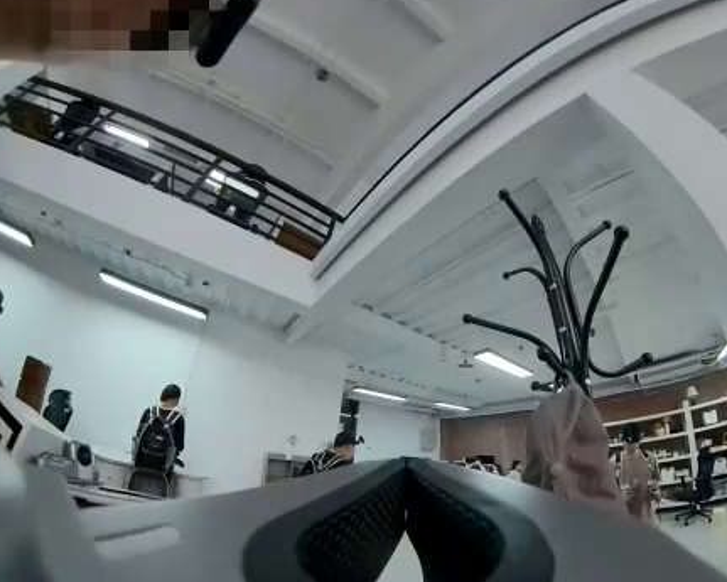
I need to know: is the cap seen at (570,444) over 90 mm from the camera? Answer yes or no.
yes
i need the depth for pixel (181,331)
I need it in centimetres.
270 cm from the camera.
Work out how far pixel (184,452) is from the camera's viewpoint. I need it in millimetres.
Around 2187 mm.
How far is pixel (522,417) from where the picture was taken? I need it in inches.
It's about 137 in away.
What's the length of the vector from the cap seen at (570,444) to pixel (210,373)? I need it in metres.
approx 3.26 m
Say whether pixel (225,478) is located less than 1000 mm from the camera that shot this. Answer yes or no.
no
